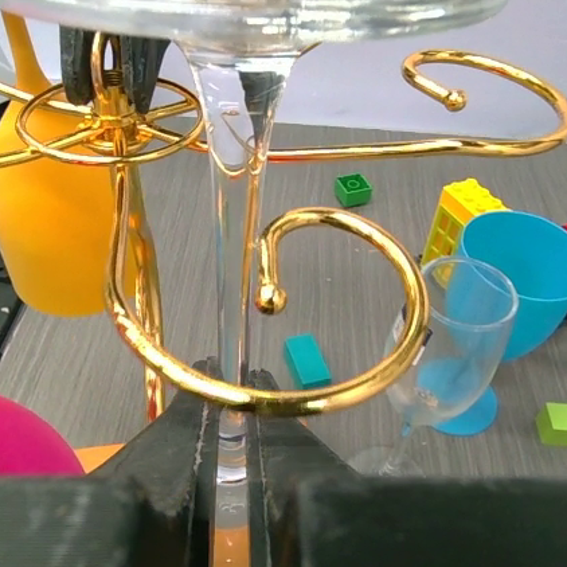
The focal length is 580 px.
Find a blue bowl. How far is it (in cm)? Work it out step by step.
Location: (509, 239)
Endpoints: (504, 211), (556, 329)
Span in the image = sqrt((556 - 504)^2 + (329 - 211)^2) = 129 px
Real span: about 8.9 cm
Distance = focal length * real span / span in the image = 580 * 8.9 / 129 = 40.0 cm
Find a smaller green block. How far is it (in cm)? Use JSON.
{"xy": [351, 186], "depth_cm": 66.0}
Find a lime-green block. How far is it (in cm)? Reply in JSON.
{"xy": [562, 427], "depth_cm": 44.6}
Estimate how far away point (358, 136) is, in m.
0.767
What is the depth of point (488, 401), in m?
0.487
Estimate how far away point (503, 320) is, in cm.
26.7
